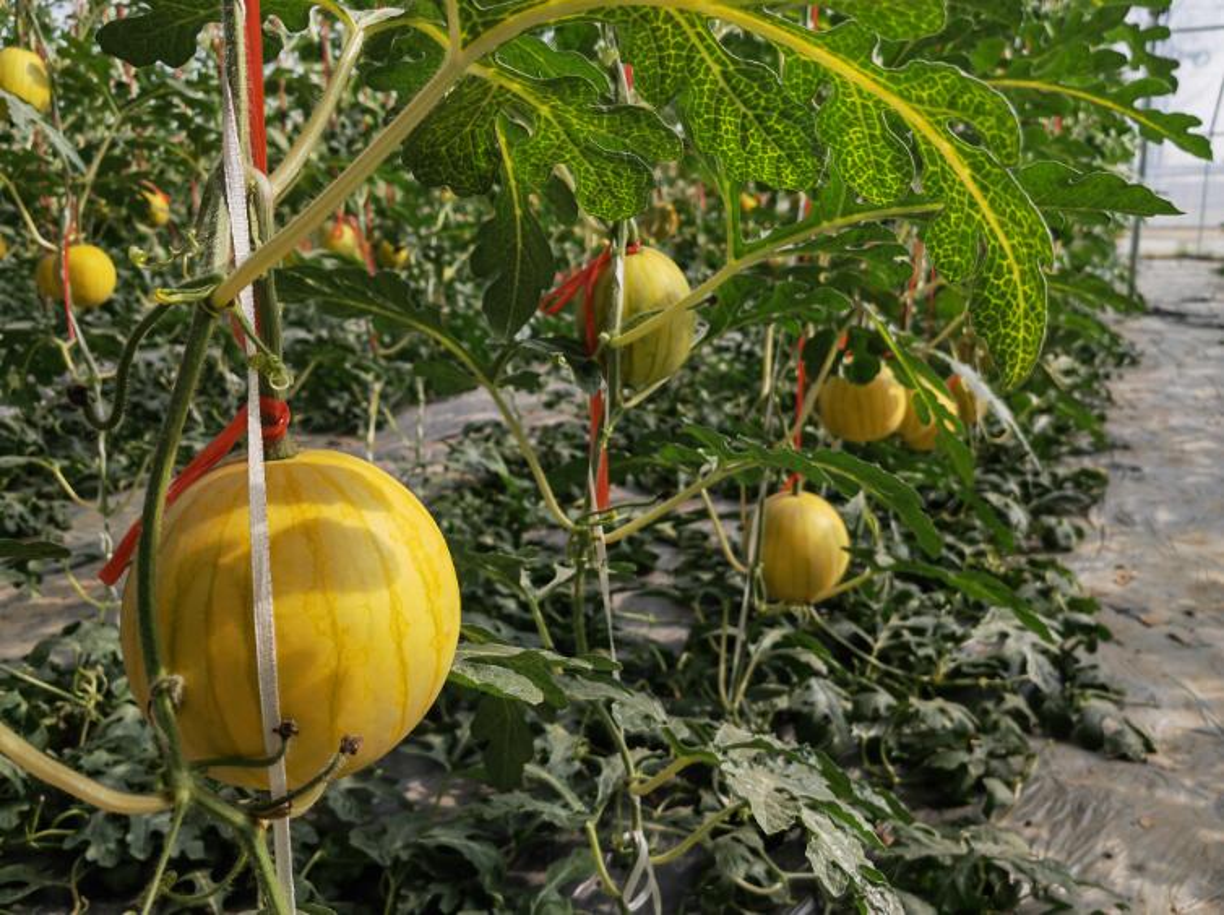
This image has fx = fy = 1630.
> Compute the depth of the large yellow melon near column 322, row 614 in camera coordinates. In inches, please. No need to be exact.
About 29in
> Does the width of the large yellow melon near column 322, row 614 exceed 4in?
Yes
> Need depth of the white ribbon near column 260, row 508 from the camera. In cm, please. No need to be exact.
About 72cm
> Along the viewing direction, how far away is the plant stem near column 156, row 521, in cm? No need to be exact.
About 70cm
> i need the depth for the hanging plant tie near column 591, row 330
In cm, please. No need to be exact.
About 134cm
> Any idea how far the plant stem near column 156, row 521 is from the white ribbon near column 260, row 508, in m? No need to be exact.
About 0.05m
